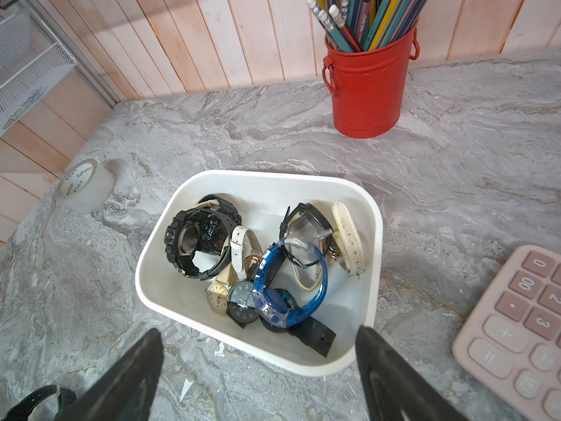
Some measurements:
farther object (the spot at pixel <186, 162> | the spot at pixel <445, 313>) - the spot at pixel <186, 162>
dist the spot at pixel <399, 121> to the spot at pixel <127, 205> - 47.7 centimetres
the spot at pixel <399, 121> depth - 34.6 centimetres
camera-nearest of the spot at pixel <163, 305> and the spot at pixel <127, 205> - the spot at pixel <163, 305>
the spot at pixel <445, 313> to the spot at pixel <245, 184> straight line - 23.8 centimetres
sensor-to-spot at pixel <245, 184> distance - 29.8 centimetres
the spot at pixel <452, 277> z-depth - 23.8 centimetres
